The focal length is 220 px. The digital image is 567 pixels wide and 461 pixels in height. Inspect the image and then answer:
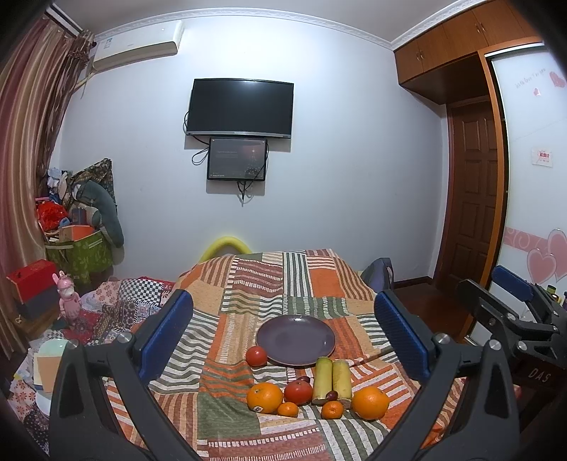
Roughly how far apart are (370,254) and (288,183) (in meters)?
0.953

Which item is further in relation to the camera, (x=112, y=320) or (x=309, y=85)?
(x=309, y=85)

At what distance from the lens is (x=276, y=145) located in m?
1.464

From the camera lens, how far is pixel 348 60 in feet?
4.619

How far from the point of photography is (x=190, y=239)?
1.473 metres

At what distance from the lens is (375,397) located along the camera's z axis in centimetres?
24.6

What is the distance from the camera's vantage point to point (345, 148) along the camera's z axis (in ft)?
5.145

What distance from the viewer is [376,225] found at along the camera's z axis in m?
1.763

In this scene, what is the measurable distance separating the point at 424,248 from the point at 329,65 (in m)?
1.993

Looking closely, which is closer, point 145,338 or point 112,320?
point 145,338

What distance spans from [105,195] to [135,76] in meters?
0.974

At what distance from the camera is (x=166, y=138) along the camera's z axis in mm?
1289

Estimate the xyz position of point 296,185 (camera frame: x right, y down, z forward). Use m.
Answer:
(0.092, -0.312, 1.552)

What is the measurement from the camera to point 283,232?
5.268 feet

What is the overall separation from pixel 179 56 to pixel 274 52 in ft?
2.470

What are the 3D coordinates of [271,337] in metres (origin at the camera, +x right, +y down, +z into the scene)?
(-0.031, 0.268, 0.490)

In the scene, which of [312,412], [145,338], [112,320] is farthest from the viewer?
[112,320]
